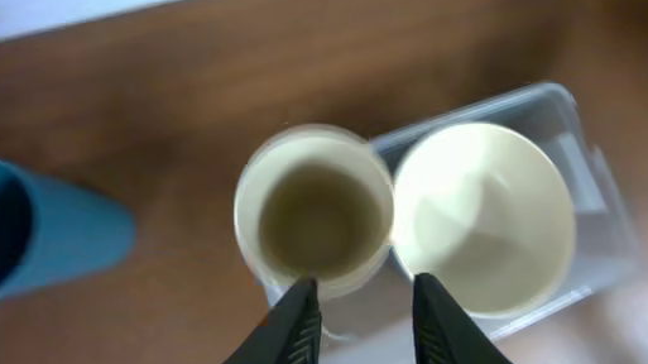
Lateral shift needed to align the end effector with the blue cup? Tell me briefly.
It comes to 20.5 centimetres left.
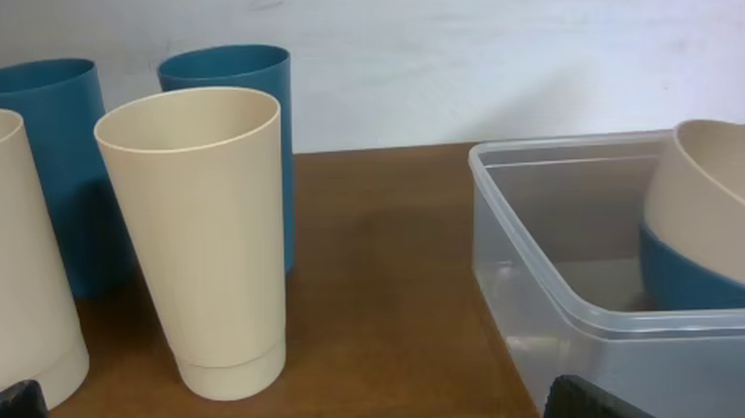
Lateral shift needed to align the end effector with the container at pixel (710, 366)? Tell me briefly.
It comes to 17.9 centimetres right.
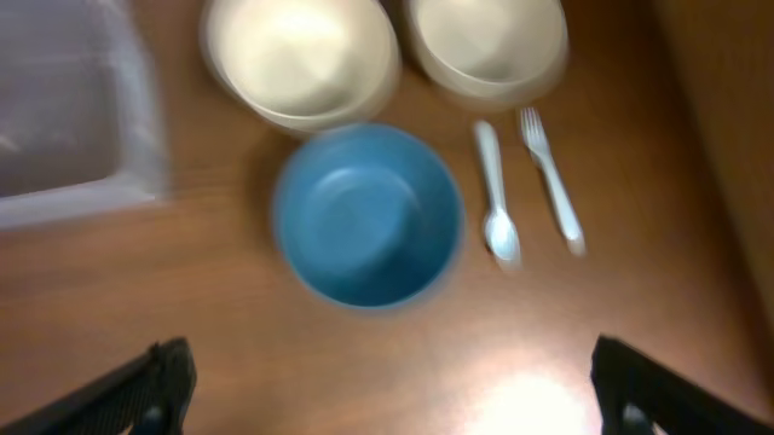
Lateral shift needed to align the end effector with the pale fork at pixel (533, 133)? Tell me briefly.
It comes to 17.7 centimetres right.
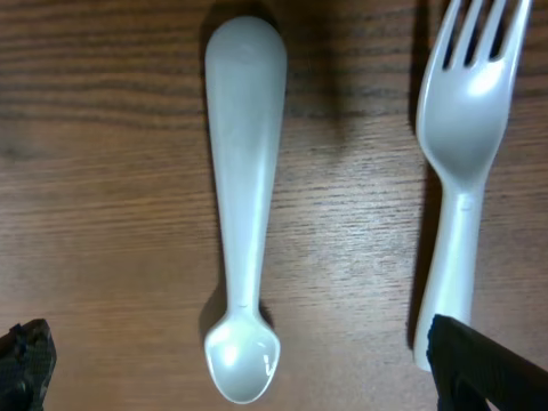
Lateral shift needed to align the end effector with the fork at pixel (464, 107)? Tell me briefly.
It comes to 6.7 centimetres right.
